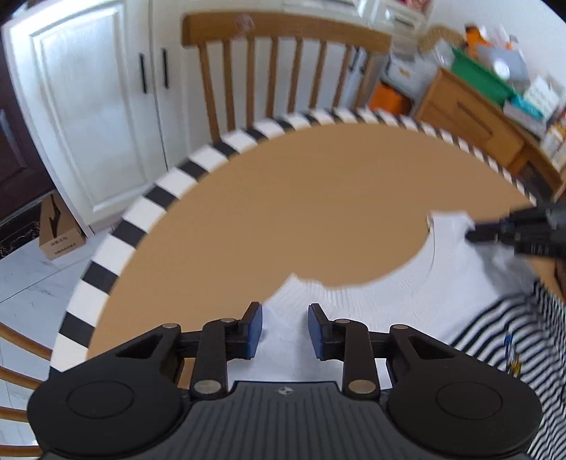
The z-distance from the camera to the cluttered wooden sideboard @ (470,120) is 27.6 inches.
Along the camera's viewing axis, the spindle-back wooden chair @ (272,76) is 19.1 inches out.
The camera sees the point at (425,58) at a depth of 32.7 inches.
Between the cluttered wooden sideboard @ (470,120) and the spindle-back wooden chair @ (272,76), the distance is 28.6 inches.
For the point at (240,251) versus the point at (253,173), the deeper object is the point at (253,173).
